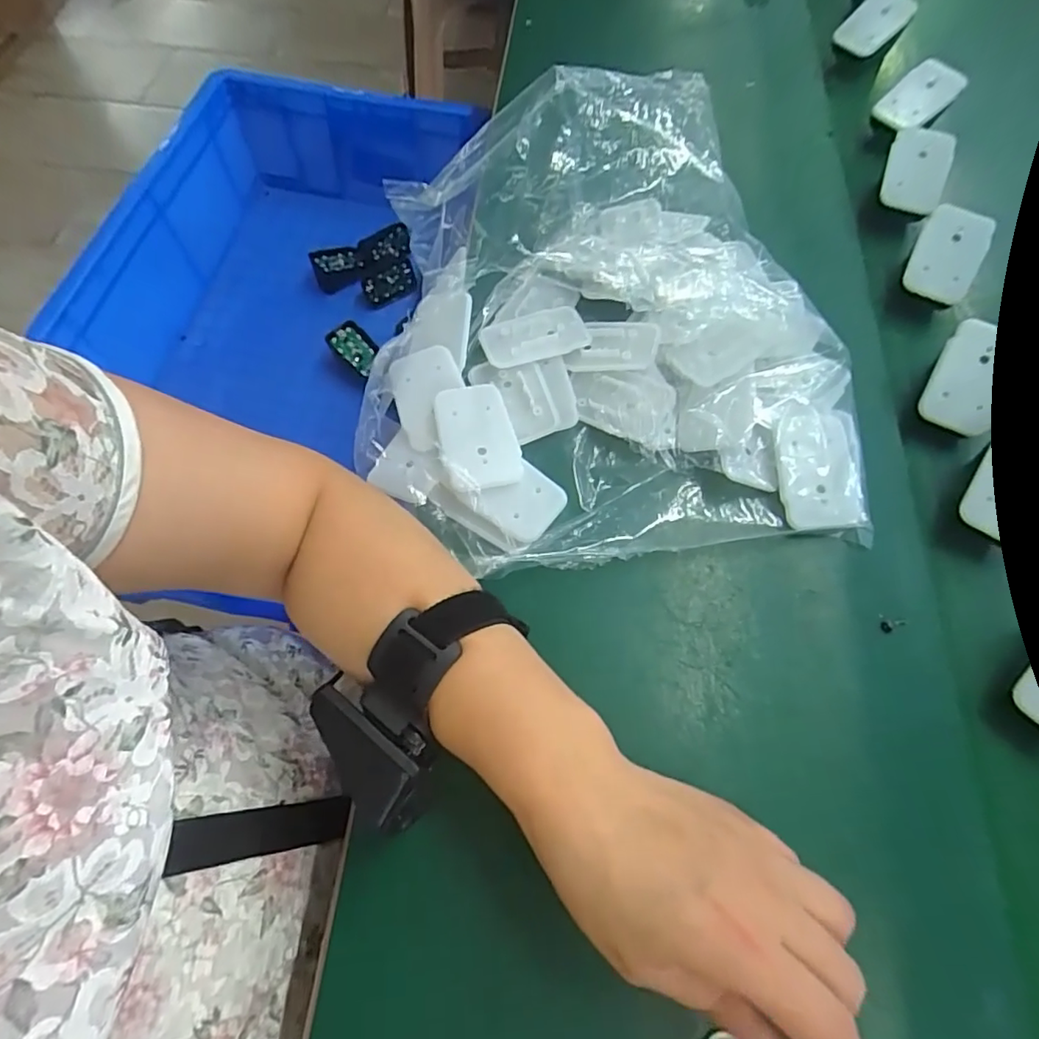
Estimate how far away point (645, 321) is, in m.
0.305
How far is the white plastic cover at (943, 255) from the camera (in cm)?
39.2
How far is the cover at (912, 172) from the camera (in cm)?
42.3
